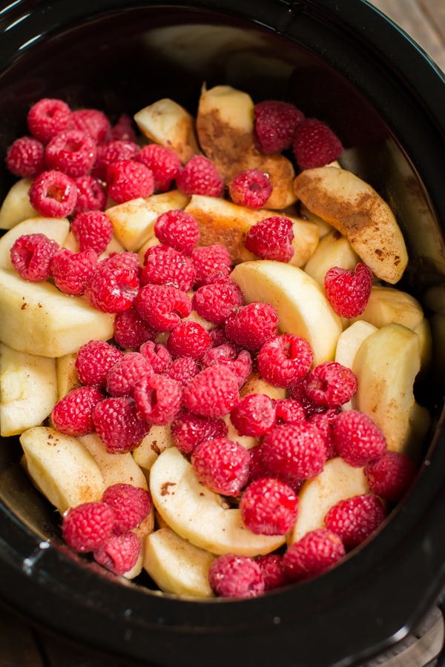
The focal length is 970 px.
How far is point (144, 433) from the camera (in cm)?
37.0
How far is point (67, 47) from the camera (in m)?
0.413
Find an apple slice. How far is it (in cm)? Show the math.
Location: (202, 510)
Edge pixels: (151, 469), (255, 555)
Size in the image = sqrt((255 - 151)^2 + (555 - 469)^2) = 135 px
Physical size ≈ 5.0 cm
Distance from the camera = focal length * physical size / size in the image = 970 * 5.0 / 135 = 35.9 cm
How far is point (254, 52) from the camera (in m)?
0.421
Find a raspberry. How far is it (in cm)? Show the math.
Location: (294, 451)
Edge pixels: (261, 448), (325, 455)
Size in the image = sqrt((325 - 261)^2 + (455 - 448)^2) = 64 px
Physical size ≈ 2.4 cm
Distance from the camera = focal length * physical size / size in the image = 970 * 2.4 / 64 = 36.4 cm
